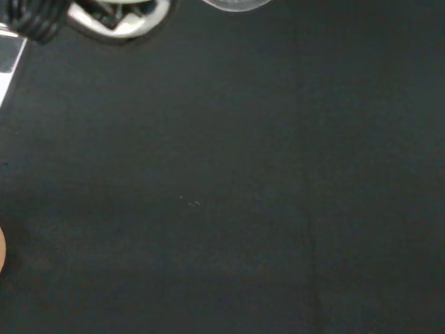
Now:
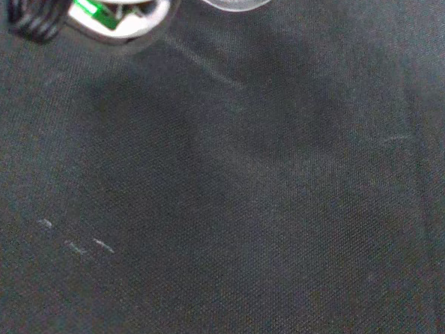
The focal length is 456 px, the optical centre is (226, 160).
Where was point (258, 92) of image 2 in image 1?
[247, 149]
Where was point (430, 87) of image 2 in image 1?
[316, 141]
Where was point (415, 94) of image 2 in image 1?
[310, 145]
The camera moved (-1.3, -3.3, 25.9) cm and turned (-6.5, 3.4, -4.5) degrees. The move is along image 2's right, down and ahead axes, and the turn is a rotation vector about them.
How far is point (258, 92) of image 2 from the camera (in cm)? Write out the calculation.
Match in image 1: (247, 149)
Lens distortion: small
Corrected for the turn = (247, 149) rotated by (6.5, -3.4, 4.5) degrees = (223, 98)
Parallax in x = 223 - 258 = -35 px
Pixels from centre = 223 - 226 = -3 px
Depth = (focal length * move right - pixels from centre * move ahead) / parallax = (456 * (-1.3) - (-3) * 25.9) / (-35) = (-592.8 - (-77.7)) / (-35) = -515.1 / (-35) = 14.7 cm
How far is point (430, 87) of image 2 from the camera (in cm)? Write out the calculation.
Match in image 1: (316, 141)
Lens distortion: small
Corrected for the turn = (316, 141) rotated by (6.5, -3.4, 4.5) degrees = (292, 95)
Parallax in x = 292 - 430 = -138 px
Pixels from centre = 292 - 226 = 66 px
Depth = (focal length * move right - pixels from centre * move ahead) / parallax = (456 * (-1.3) - 66 * 25.9) / (-138) = (-592.8 - 1709.4) / (-138) = -2302.2 / (-138) = 16.7 cm
